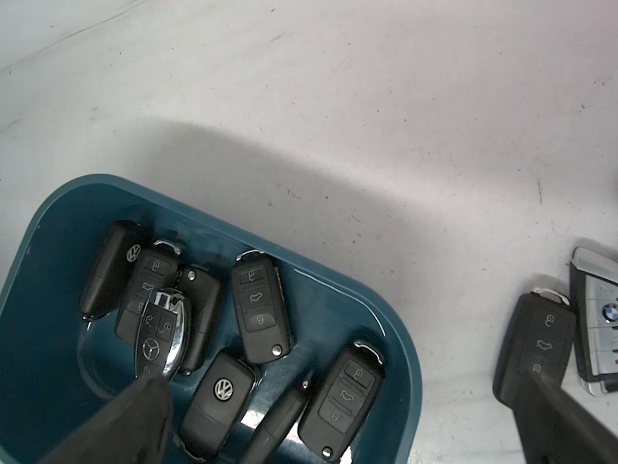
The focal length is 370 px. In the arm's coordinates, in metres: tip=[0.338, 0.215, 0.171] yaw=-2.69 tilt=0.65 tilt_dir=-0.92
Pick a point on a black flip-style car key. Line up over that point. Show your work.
Black flip-style car key: at (261, 307)
Spot straight below the gripper: (377, 313)
Offset right in the image ≈ -0.074 m
Offset up in the image ≈ 0.004 m
Image right, in the arm's axes = (cos(yaw), sin(yaw)) = (cos(-2.69), sin(-2.69)) = (-0.900, -0.436)
Image up, in the arm's axes = (-sin(yaw), cos(yaw)) = (0.436, -0.900)
Move = offset right * image right + offset up * image up = -0.074 * (-0.900, -0.436) + 0.004 * (0.436, -0.900) = (0.068, 0.029) m
New position = tip + move = (0.338, 0.215) + (0.068, 0.029) = (0.406, 0.244) m
Distance to move = sqrt(0.068^2 + 0.029^2) = 0.074 m
Lined up to begin with (within 0.02 m)? 0.074 >= 0.02, so no
